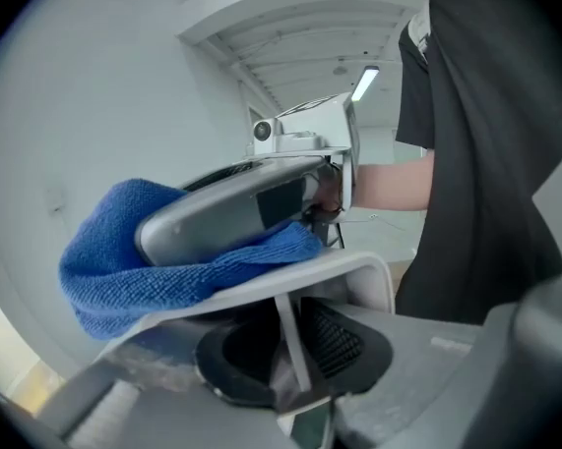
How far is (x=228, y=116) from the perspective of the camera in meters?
1.301

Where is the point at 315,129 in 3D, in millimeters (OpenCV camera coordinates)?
(30, -86, 118)

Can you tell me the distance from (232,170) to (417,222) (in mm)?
3636

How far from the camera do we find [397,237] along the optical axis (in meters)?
2.443

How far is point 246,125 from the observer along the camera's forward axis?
5.550 feet

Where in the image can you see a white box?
[263, 287]

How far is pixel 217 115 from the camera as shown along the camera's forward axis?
3.680ft

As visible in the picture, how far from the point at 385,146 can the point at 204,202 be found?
5192mm

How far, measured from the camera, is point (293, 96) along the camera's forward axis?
245.0cm

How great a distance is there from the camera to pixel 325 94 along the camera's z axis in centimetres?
238.5

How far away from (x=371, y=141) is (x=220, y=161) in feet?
14.420

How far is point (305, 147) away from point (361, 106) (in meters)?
4.274

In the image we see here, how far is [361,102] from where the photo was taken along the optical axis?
2.537 meters

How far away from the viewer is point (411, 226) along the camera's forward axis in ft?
7.883

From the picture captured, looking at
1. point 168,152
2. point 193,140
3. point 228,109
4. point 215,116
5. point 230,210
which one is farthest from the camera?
point 228,109

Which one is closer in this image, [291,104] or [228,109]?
[228,109]

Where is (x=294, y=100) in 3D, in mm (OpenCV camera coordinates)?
(274, -2648, 2626)

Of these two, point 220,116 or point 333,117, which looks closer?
point 333,117

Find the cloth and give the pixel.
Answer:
(115,272)
